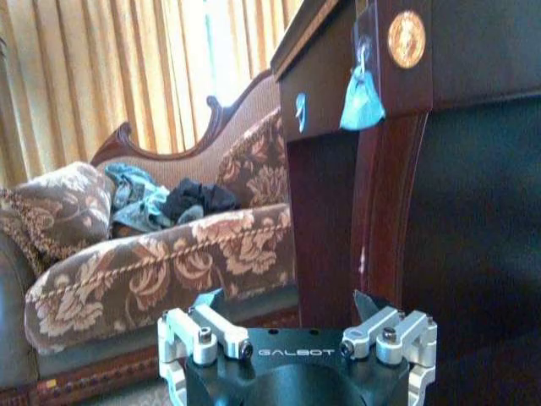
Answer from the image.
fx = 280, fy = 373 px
### How far from the camera would you say the spot at pixel (311, 312) is?
(A) 0.201 m
(B) 0.104 m
(C) 0.756 m
(D) 0.390 m
C

### What's the z-distance of the spot at pixel (128, 305) from the camera?
(A) 2.911 m
(B) 0.925 m
(C) 1.641 m
B

### How much distance lies between the spot at pixel (128, 305) and the spot at pixel (72, 56), point to point?
(A) 5.990 m
(B) 2.057 m
(C) 10.223 m
(D) 3.510 m
B

